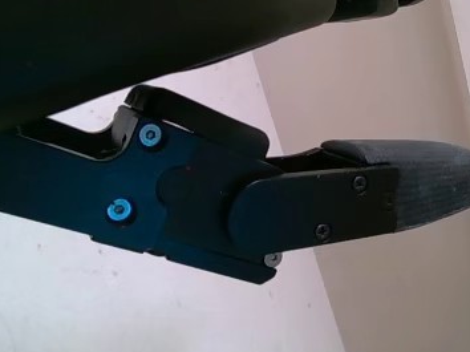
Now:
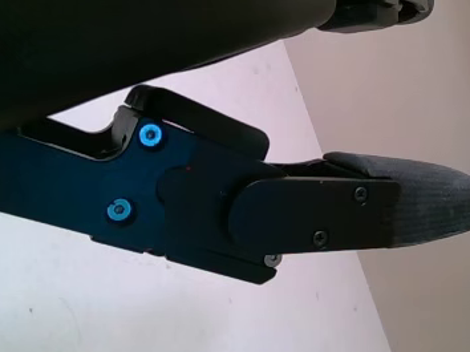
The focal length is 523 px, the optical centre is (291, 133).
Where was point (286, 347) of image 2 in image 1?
[236, 348]
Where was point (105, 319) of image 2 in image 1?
[44, 331]
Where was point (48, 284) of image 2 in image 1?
out of view
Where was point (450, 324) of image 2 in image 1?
[403, 320]
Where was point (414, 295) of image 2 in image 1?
[369, 291]
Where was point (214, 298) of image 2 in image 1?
[162, 303]
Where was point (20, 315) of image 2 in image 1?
out of view
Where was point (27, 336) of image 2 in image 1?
out of view
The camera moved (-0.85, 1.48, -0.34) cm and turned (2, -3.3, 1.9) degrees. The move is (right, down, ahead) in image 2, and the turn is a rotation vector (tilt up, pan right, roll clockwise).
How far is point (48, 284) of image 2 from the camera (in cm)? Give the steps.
In image 1: out of view, so can't triangulate
Depth by eye ≈ 21.0 cm
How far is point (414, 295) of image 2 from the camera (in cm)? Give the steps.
In image 1: (369, 291)
Lens distortion: small
With the camera's turn undone = (369, 291) rotated by (-2, 3.3, -1.9) degrees = (407, 310)
Parallax in y = 310 - 295 = 15 px
Pixels from centre = 310 - 133 = 177 px
Depth = (focal length × move down - pixels from centre × move ahead) / parallax = (523 × 1.48 - 177 × (-0.34)) / 15 = (774.04 - (-60.18)) / 15 = 834.22 / 15 = 55.6 cm
